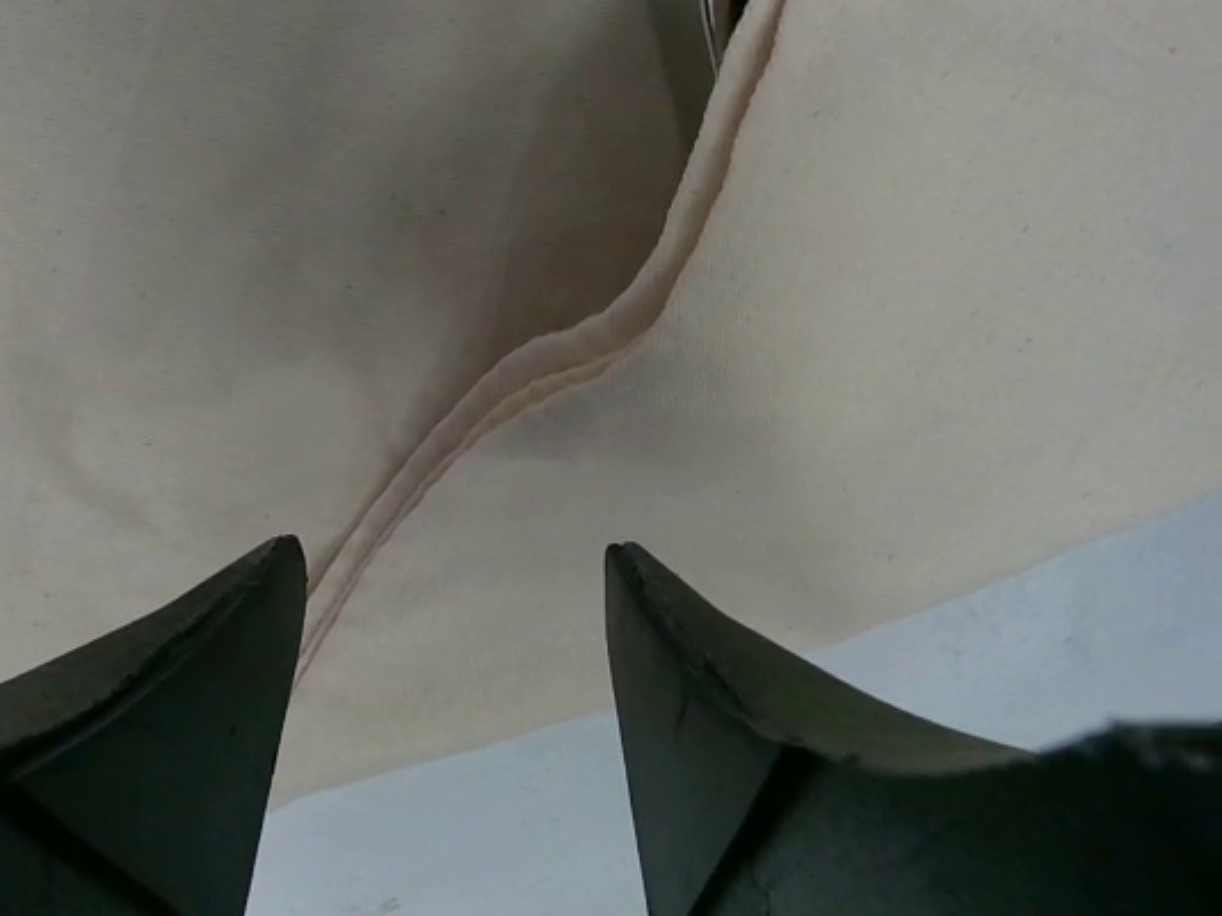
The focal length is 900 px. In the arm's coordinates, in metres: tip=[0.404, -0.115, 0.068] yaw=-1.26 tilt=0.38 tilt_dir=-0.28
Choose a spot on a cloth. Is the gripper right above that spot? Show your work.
Cloth: pixel (204, 227)
Going straight down, the gripper lands at: (414, 407)
Error right in the picture ≈ -0.037 m
Error up in the picture ≈ 0.042 m
Picture right, in the arm's axes = (cos(yaw), sin(yaw)) = (cos(-1.26), sin(-1.26)) = (0.306, -0.952)
Picture up, in the arm's axes = (-sin(yaw), cos(yaw)) = (0.952, 0.306)
Move = error right · picture right + error up · picture up = -0.037 · (0.306, -0.952) + 0.042 · (0.952, 0.306) = (0.029, 0.048) m
New position = tip + move = (0.404, -0.115) + (0.029, 0.048) = (0.433, -0.067) m
Distance to move = √(0.029² + 0.048²) = 0.056 m
Lined up (within 0.02 m)? 0.056 ≥ 0.02, so no
